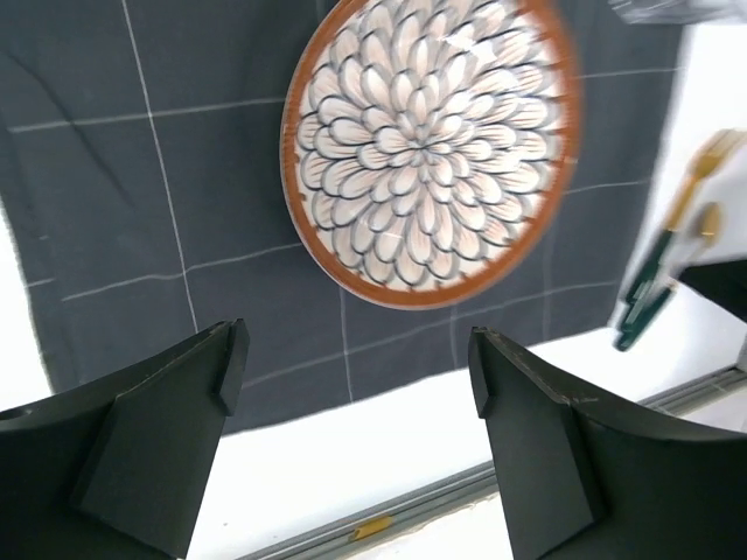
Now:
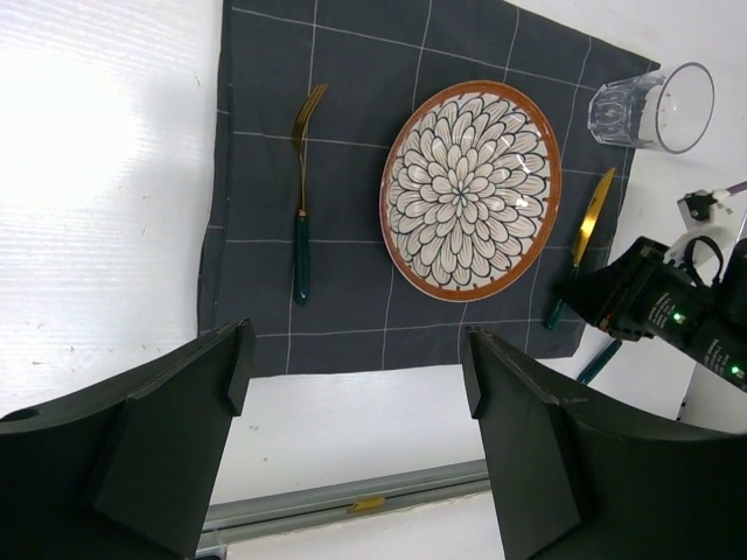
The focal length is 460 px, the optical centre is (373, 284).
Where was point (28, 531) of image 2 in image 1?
on the gripper
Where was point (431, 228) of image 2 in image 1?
[385, 206]
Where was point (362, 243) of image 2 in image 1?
[285, 249]
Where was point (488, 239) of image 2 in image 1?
[474, 203]
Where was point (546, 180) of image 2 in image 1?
[552, 101]
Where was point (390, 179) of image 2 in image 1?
[298, 151]
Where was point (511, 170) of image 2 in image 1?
[497, 96]
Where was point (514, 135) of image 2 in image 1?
[494, 40]
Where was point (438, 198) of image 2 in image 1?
[389, 161]
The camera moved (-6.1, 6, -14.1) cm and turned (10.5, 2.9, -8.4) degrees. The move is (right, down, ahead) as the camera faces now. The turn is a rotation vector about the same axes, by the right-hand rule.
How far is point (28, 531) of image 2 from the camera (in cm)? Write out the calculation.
Match in image 1: it moves with the camera, so can't triangulate
Estimated depth ≈ 6.2 cm
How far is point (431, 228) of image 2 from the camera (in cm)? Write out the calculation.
Match in image 1: (385, 206)
Lens distortion: small
Corrected for the turn = (385, 206) rotated by (-10.5, -2.9, 8.4) degrees = (367, 292)
Disparity in x = 367 - 431 = -64 px
Pixels from centre = 367 - 373 = -6 px
Depth = (focal length * move right - pixels from centre * move ahead) / disparity = (460 * (-6.1) - (-6) * (-14.1)) / (-64) = (-2806 - 84.6) / (-64) = -2890.6 / (-64) = 45.2 cm
